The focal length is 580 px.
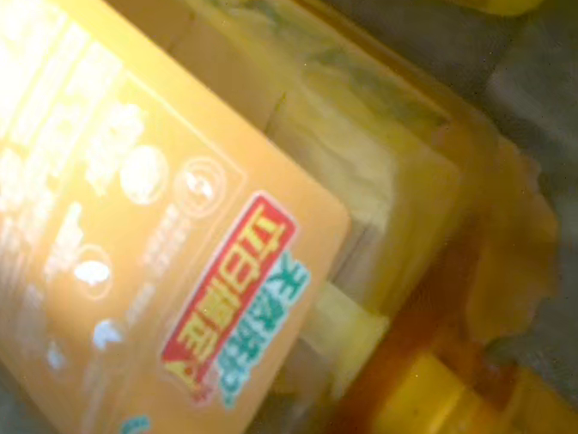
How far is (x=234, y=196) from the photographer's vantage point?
85 mm

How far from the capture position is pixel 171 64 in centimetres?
9.0

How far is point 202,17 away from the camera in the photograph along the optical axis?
0.094 m

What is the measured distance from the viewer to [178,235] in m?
0.089

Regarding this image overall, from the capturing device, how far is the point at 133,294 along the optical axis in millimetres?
93

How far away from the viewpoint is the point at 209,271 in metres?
0.088

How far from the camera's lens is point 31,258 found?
0.335ft

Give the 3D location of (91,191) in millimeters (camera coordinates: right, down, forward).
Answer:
(-30, -4, 95)

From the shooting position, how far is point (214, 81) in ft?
0.292

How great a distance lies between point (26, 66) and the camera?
98 millimetres

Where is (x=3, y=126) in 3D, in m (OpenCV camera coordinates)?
(-0.047, -0.014, 0.101)
